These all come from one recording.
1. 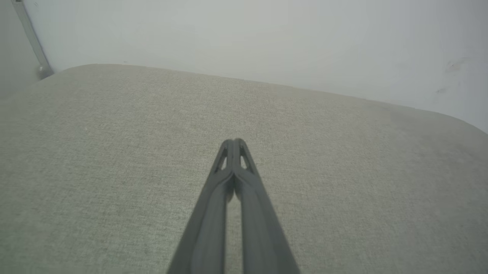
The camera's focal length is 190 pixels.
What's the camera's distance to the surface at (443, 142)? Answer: approximately 341mm
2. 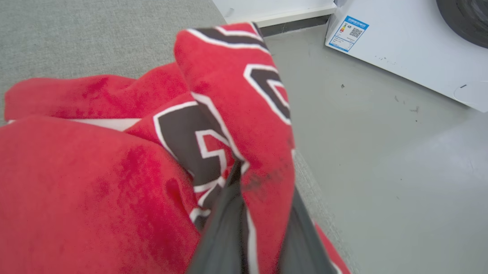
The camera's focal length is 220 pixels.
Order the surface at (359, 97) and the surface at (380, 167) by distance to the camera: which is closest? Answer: the surface at (380, 167)
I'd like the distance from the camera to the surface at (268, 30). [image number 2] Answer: approximately 701mm
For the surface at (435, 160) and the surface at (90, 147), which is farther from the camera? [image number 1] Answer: the surface at (435, 160)
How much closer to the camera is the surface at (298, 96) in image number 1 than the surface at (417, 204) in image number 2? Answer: 114mm
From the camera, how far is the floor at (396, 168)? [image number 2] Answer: approximately 557mm
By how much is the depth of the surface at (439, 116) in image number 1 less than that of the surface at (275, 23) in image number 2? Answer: 197mm
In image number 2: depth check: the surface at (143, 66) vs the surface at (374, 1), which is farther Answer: the surface at (374, 1)
